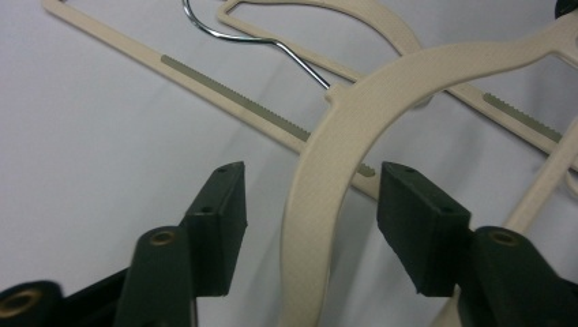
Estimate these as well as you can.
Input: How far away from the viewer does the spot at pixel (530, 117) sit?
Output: 15.6 cm
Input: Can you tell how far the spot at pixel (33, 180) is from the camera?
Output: 15.5 cm
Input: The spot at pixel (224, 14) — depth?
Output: 21.2 cm
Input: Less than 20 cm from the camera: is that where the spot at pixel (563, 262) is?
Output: yep
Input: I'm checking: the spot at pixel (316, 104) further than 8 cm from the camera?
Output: yep
